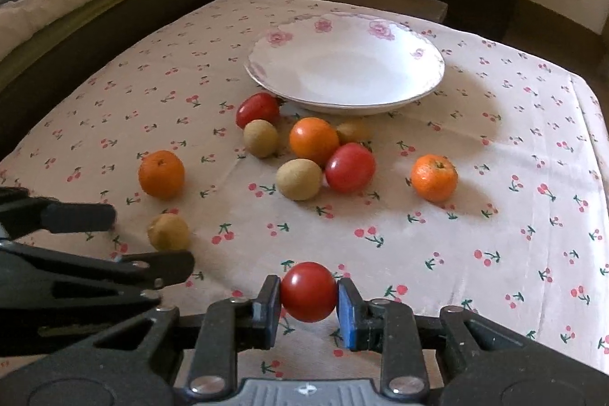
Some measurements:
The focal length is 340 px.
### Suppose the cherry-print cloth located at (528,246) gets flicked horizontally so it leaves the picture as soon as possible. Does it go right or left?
right

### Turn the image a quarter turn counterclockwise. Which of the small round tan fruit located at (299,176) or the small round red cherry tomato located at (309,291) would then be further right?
the small round red cherry tomato

